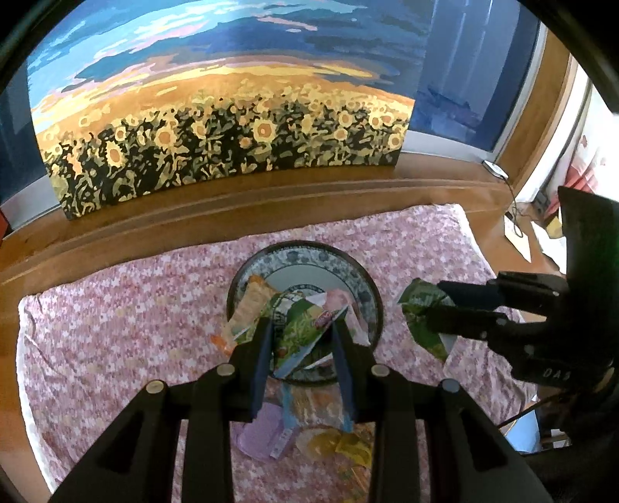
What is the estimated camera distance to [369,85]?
0.223 metres

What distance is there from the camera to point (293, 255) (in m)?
0.300

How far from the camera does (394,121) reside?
274mm

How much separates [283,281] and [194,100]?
230 millimetres

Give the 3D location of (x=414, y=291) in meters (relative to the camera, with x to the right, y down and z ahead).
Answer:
(0.077, 0.019, 0.143)

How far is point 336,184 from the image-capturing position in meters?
0.291

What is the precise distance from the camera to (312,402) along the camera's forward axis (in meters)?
0.197

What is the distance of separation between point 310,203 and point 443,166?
34.2 cm

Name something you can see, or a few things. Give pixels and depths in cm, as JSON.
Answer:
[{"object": "plate", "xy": [309, 259], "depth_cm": 30.2}, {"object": "sunflower painting", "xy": [216, 115], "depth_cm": 20.2}, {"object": "pink floral cloth", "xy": [127, 310], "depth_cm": 22.3}, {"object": "glossy green snack packet", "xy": [306, 332], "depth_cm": 11.0}, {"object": "orange packet", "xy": [250, 305], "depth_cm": 23.0}, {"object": "flat lilac packet", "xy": [259, 433], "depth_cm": 16.9}]

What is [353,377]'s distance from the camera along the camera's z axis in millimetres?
76

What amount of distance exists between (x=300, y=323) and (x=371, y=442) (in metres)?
0.164

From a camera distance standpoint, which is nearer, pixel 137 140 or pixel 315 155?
pixel 137 140

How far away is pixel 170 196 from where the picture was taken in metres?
0.239

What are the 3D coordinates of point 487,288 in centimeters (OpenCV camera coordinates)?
(13.9, 1.8, 13.3)

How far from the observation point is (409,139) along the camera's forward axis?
37.2 cm

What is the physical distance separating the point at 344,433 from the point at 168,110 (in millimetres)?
359

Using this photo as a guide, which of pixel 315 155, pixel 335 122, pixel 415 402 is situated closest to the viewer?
pixel 415 402

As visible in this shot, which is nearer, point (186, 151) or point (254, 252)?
point (186, 151)
